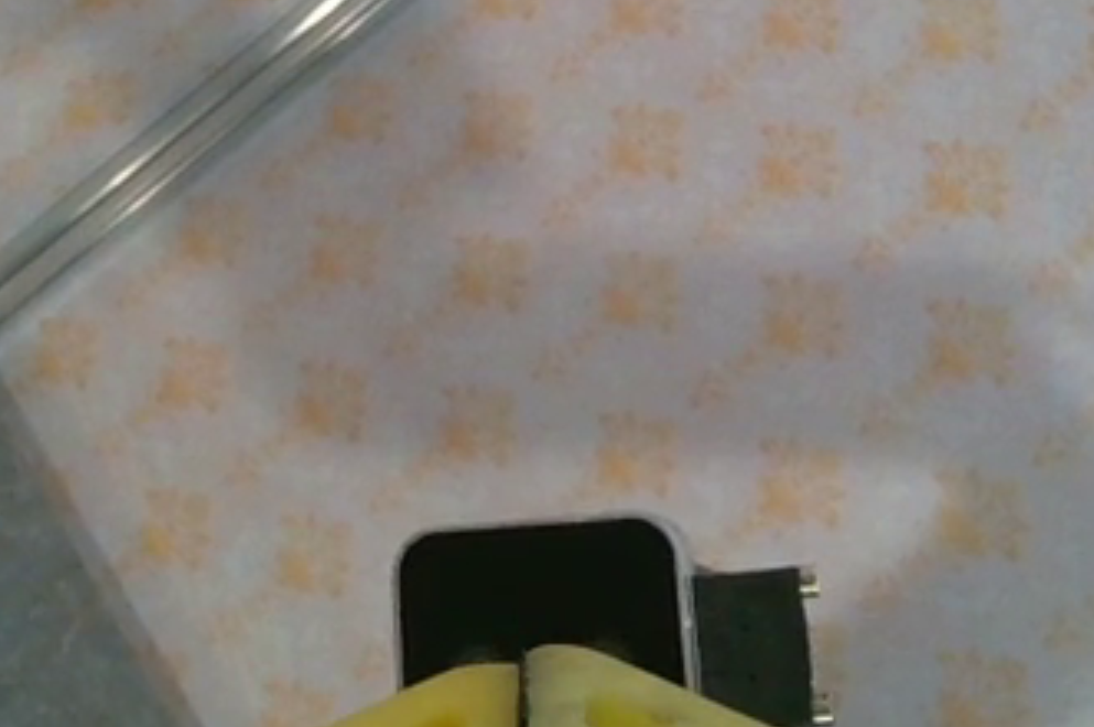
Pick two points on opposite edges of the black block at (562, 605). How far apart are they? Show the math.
True size ≈ 6.0 cm
Endpoints: (398, 587), (809, 633)
Size in the image = √((809 − 398)² + (633 − 587)²) = 414 px
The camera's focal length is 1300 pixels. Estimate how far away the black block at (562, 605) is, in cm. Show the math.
Depth = focal length × true size / size in the image = 1300 × 6.0 / 414 = 18.8 cm
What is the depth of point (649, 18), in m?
0.81
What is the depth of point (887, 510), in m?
0.70
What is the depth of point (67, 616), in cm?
68.0
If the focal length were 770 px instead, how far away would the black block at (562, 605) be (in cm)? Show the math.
Depth = focal length × true size / size in the image = 770 × 6.0 / 414 = 11.2 cm
